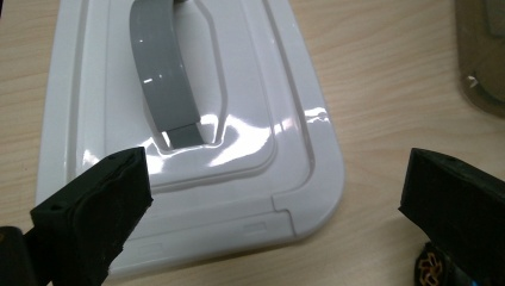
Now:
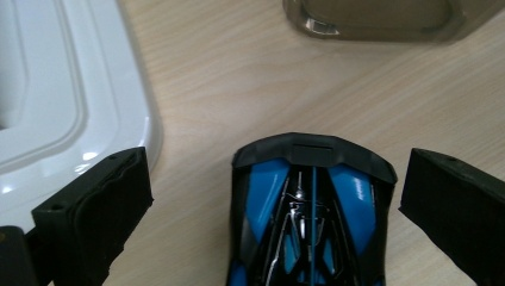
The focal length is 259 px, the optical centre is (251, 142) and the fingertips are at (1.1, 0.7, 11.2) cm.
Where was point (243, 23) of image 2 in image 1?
[415, 83]
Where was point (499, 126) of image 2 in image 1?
out of view
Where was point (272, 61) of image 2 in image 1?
[444, 128]
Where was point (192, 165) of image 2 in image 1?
[370, 215]
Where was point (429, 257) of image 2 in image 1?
out of view
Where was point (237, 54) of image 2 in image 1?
[410, 113]
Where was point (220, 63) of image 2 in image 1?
[395, 120]
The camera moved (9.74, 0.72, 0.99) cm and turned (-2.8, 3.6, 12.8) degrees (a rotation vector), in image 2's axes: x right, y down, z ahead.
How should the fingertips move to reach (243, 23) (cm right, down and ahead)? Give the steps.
Same point in image 1: (415, 83)
Lens distortion: small
Without the rotation = (415, 83) rotated by (2.8, -3.6, -12.8) degrees = (378, 39)
Parallax in x = 378 - 243 = 135 px
Pixels from centre = 378 - 251 = 127 px
Depth = (focal length × move right - pixels from centre × move ahead) / parallax = (259 × 9.74 - 127 × 0.99) / 135 = (2522.66 - 125.73) / 135 = 2396.93 / 135 = 17.8 cm
Right of the camera = (x - centre x) × depth / focal length = (243 - 251) × 17.8 / 259 = -0.5 cm
Down from the camera = (y - centre y) × depth / focal length = (23 - 142) × 17.8 / 259 = -8.2 cm
Offset = (right, down, depth) - fingertips = (-0.5, -8.2, 17.8) - (1.1, 0.7, 11.2) = (-1.6, -8.9, 6.6) cm
Would the fingertips close on that exact spot? no
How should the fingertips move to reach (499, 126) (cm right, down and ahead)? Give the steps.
Same point in image 1: out of view, so can't triangulate
Estimated depth ≈ 15.1 cm
Right of the camera ≈ 14.7 cm
Down from the camera ≈ -0.9 cm
Offset = (right, down, depth) - fingertips = (14.7, -0.9, 15.1) - (1.1, 0.7, 11.2) = (13.6, -1.6, 3.9) cm
Would the fingertips close on that exact spot? no
